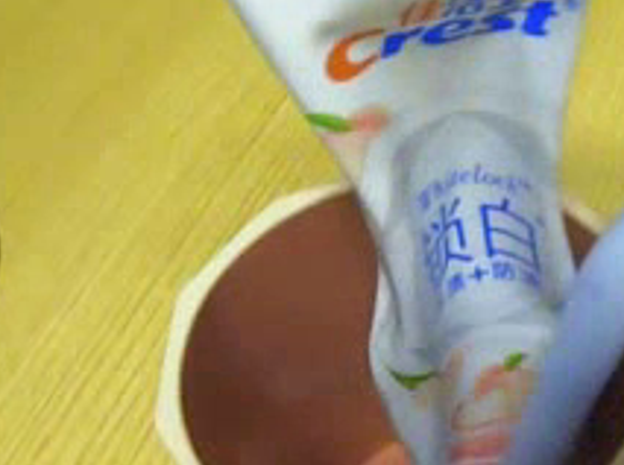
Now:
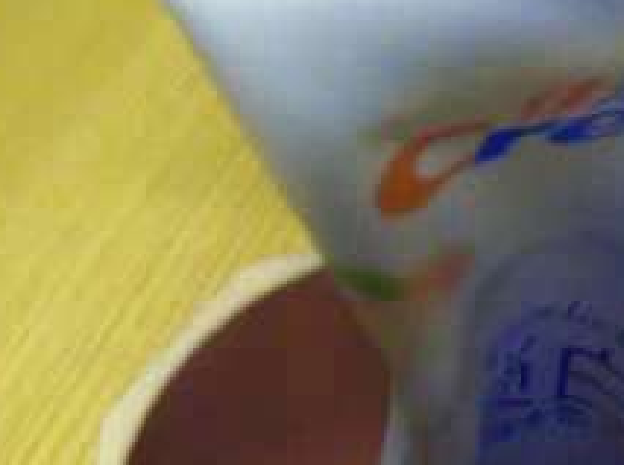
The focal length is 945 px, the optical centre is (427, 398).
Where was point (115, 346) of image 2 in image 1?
[153, 300]
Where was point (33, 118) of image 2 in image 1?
[77, 130]
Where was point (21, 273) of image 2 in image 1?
[72, 253]
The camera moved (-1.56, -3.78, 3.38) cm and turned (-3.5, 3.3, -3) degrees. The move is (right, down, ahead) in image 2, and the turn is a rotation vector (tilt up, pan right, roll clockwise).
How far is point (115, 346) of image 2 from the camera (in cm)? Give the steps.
Match in image 1: (153, 300)
Lens distortion: too large to triangulate
Estimated depth ≈ 23.1 cm
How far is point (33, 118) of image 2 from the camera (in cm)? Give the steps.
Match in image 1: (77, 130)
Lens distortion: too large to triangulate
Estimated depth ≈ 27.5 cm
